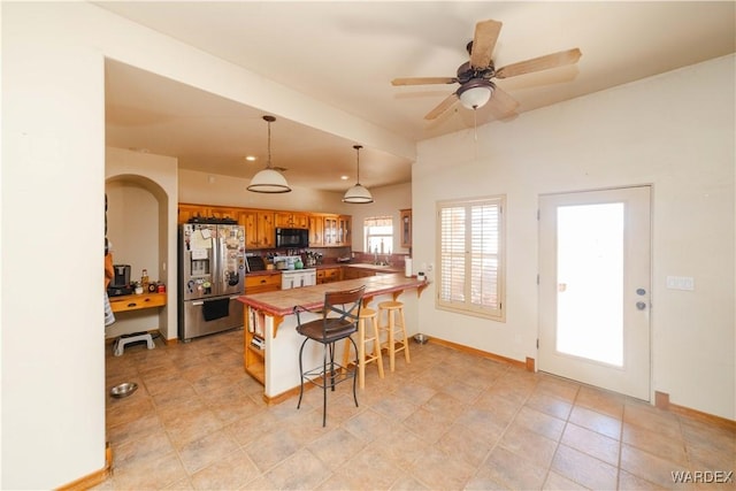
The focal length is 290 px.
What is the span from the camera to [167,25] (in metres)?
2.05

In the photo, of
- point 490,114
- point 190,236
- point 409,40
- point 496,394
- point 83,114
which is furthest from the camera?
point 190,236

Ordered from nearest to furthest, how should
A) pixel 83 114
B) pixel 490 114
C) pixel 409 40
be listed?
1. pixel 83 114
2. pixel 409 40
3. pixel 490 114

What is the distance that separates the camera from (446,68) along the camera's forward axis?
254cm

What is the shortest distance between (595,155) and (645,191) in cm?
56

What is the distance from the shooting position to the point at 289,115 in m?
2.89

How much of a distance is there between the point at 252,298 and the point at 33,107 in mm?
2039

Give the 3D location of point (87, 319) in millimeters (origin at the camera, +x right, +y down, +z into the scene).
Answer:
(-1736, 456, 1815)

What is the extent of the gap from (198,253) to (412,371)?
3581 mm

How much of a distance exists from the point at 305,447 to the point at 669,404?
323cm

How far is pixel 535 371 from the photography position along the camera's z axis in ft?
11.1

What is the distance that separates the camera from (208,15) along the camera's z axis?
196 centimetres

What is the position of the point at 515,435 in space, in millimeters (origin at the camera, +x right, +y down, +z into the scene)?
(1173, 1506, 2324)

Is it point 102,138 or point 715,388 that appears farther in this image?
point 715,388

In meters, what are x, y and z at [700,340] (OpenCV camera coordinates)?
(2.86, 0.82, 2.52)

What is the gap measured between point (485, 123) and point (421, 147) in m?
1.00

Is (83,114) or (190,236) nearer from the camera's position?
(83,114)

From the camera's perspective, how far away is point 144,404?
2.76m

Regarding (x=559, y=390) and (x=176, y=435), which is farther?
(x=559, y=390)

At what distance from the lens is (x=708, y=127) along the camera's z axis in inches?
96.9

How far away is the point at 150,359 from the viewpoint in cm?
382

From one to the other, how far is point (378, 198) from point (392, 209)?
0.52m

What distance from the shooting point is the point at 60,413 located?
1.72 m
